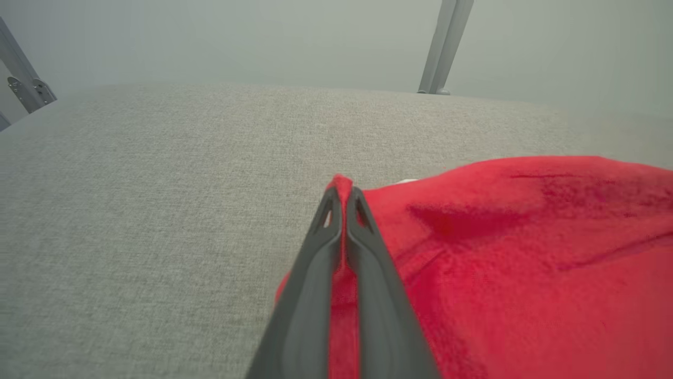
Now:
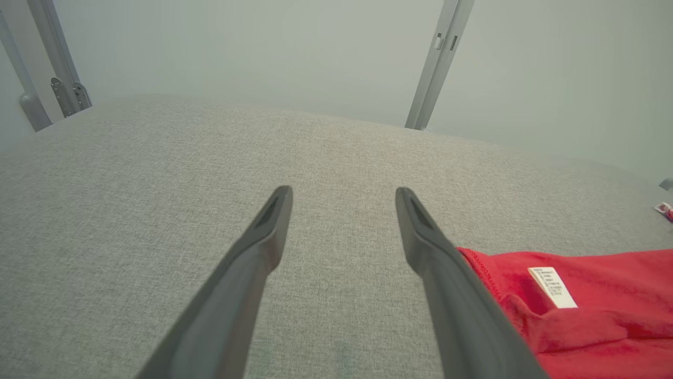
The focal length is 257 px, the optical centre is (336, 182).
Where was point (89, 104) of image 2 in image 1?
[54, 99]
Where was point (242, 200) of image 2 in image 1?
[219, 249]
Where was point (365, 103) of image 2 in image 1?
[370, 65]
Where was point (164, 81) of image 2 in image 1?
[131, 64]
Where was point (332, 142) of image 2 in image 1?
[342, 130]
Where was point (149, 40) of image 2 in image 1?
[104, 17]
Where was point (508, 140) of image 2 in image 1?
[538, 94]
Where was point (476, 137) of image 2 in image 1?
[502, 93]
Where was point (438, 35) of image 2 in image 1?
out of view
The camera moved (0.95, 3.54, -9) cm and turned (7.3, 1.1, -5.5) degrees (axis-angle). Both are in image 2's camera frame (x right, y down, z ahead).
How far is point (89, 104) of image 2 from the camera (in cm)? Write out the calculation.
Same point in image 1: (54, 99)
Lens distortion: too large to triangulate
Depth ≈ 73.6 cm
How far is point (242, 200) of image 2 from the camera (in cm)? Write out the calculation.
Same point in image 1: (219, 249)
Lens distortion: small
Without the rotation = (219, 249) rotated by (-7.3, -1.1, 5.5) degrees = (200, 274)
Shift in y = 274 − 200 = 74 px
Pixels from centre = 274 − 182 = 92 px
Depth = (focal length × move down − pixels from centre × move ahead) ÷ shift = (257 × 3.54 − 92 × (-9)) ÷ 74 = (909.78 − (-828)) ÷ 74 = 1737.78 ÷ 74 = 23.5 cm
